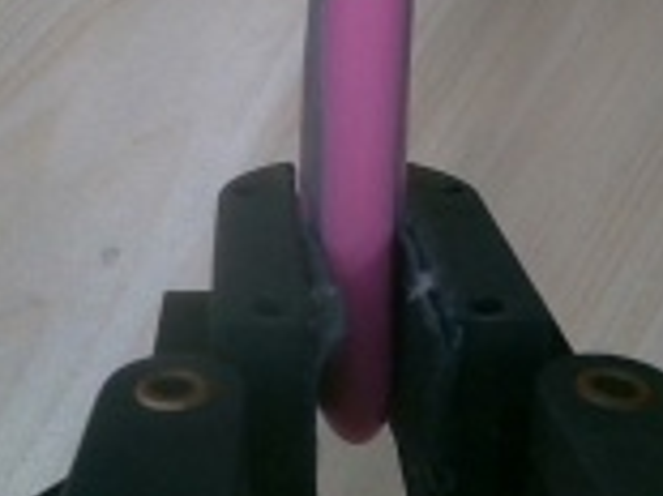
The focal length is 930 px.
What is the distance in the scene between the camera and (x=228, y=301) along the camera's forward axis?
7.9 centimetres

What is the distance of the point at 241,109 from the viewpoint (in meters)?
0.174

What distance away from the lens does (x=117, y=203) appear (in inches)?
6.56

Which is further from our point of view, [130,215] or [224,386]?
[130,215]

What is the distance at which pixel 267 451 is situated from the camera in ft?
0.255

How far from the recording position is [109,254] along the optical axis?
0.164m

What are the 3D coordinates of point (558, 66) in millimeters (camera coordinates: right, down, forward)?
(43, -35, 181)

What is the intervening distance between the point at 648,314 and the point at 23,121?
0.388ft

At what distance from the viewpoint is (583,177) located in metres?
0.175

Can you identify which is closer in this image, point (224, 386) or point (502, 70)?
point (224, 386)

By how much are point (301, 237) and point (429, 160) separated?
88mm

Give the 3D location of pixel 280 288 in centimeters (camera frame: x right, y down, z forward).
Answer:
(-0.5, 0.3, 8.1)

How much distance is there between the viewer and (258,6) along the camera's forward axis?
181mm

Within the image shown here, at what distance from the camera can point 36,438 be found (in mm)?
153

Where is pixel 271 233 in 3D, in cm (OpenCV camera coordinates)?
(-0.6, -0.2, 9.0)

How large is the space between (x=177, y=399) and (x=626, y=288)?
0.117 metres

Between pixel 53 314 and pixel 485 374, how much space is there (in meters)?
0.103

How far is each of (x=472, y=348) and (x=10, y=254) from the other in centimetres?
11.1

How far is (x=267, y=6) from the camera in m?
0.181

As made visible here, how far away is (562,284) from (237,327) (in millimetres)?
103

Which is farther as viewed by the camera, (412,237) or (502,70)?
(502,70)
